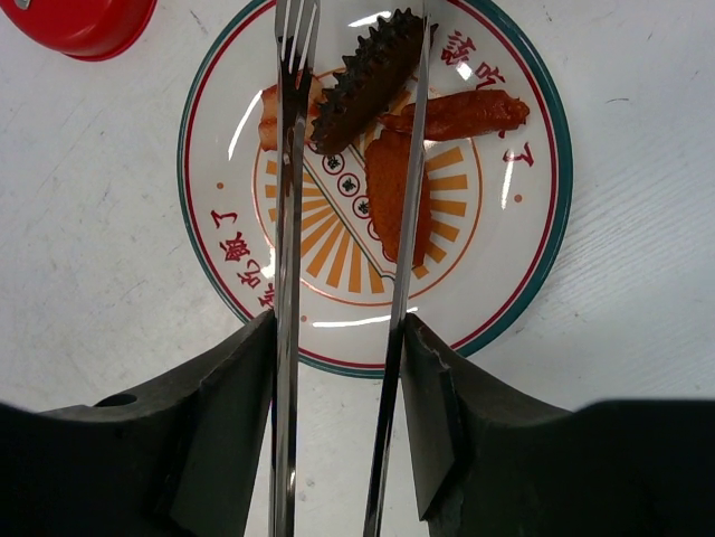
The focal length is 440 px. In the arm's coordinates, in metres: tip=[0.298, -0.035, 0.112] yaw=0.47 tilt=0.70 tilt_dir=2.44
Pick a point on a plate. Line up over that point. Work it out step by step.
Plate: at (212, 224)
Spot straight below the gripper: (394, 270)
Error right in the image: about -0.107 m
Error up in the image: about 0.019 m
Image right, in the arm's axes = (cos(yaw), sin(yaw)) = (cos(0.47), sin(0.47)) = (0.892, 0.453)
Image up, in the arm's axes = (-sin(yaw), cos(yaw)) = (-0.453, 0.892)
Move = error right * image right + error up * image up = -0.107 * (0.892, 0.453) + 0.019 * (-0.453, 0.892) = (-0.104, -0.032) m
Goal = tip + move = (0.298, -0.035) + (-0.104, -0.032) = (0.194, -0.067) m
Distance to move = sqrt((-0.104)^2 + (-0.032)^2) = 0.109 m
Already lined up (within 0.02 m)? 0.109 >= 0.02, so no
